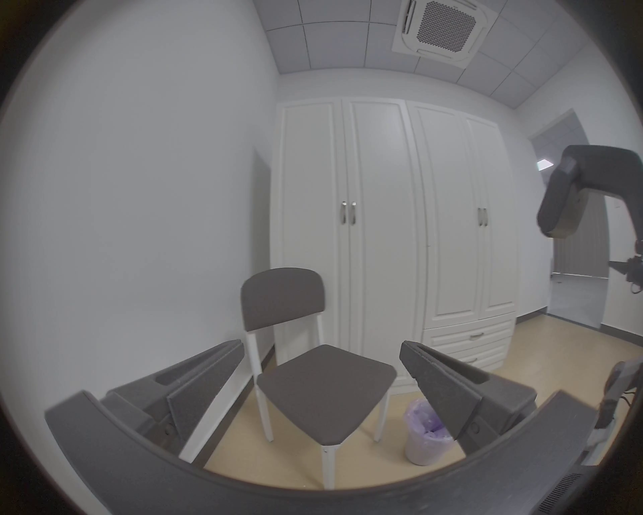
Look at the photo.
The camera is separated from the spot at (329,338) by 84.2 centimeters.
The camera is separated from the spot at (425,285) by 79.8 centimeters.
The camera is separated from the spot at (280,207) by 84.3 centimeters.
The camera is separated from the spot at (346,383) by 48.0 centimeters.
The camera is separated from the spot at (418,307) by 80.4 centimeters.
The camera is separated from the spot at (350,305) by 82.9 centimeters.
